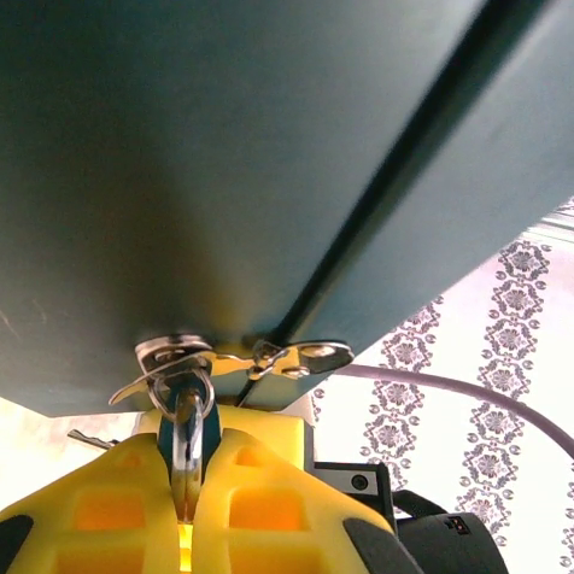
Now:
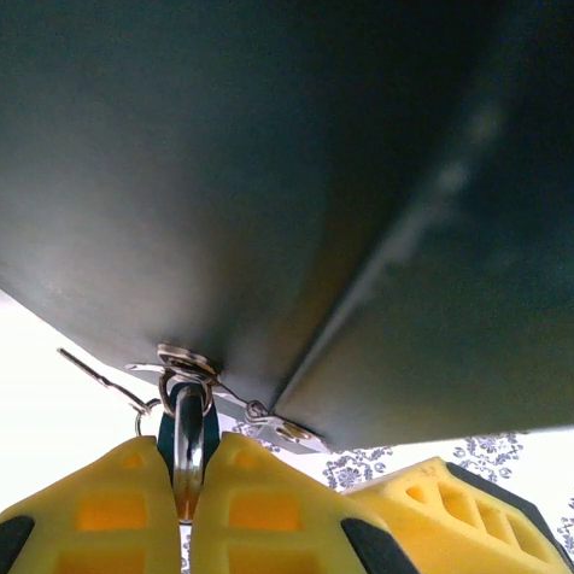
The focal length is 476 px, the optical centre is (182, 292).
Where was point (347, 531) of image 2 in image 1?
on the gripper
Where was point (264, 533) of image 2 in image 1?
on the gripper
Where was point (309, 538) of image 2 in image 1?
on the gripper
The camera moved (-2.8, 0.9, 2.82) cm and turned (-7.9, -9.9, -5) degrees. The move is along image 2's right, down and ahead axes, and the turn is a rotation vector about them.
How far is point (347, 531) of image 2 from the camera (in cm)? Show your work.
Same point in image 1: it moves with the camera, so can't triangulate
Estimated depth ≈ 6.0 cm
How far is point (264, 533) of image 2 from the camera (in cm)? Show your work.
Same point in image 1: it moves with the camera, so can't triangulate
Estimated depth ≈ 6.0 cm
